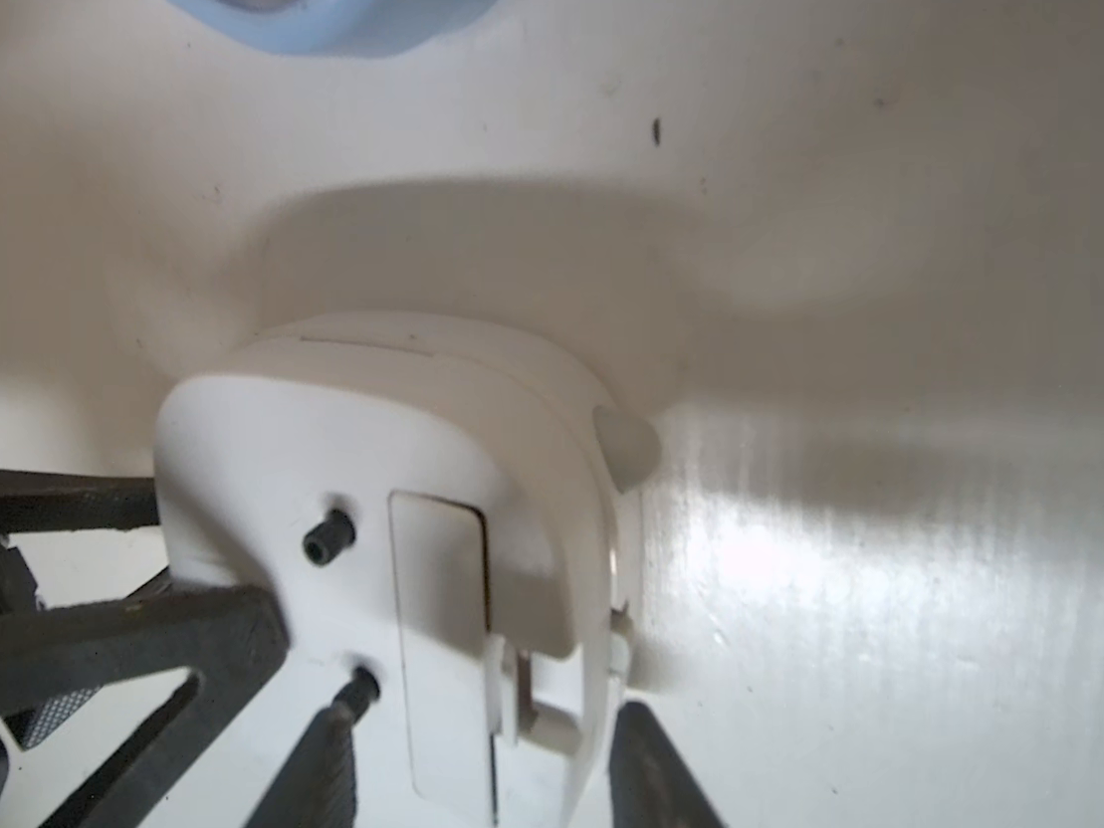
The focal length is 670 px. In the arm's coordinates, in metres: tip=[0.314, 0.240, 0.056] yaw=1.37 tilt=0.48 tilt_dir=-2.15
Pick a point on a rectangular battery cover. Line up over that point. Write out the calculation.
Rectangular battery cover: pixel (439, 659)
Where the gripper would land: (506, 688)
Error right in the image ≈ -0.012 m
Error up in the image ≈ 0.002 m
Image right, in the arm's axes = (cos(yaw), sin(yaw)) = (cos(1.37), sin(1.37)) = (0.199, 0.980)
Image up, in the arm's axes = (-sin(yaw), cos(yaw)) = (-0.980, 0.199)
Move = error right × image right + error up × image up = -0.012 × (0.199, 0.980) + 0.002 × (-0.980, 0.199) = (-0.004, -0.011) m
Target = tip + move = (0.314, 0.240) + (-0.004, -0.011) = (0.310, 0.229) m
Length of the move = √((-0.004)² + (-0.011)²) = 0.012 m
Lined up before the move (within 0.02 m)? 0.012 < 0.02, so yes
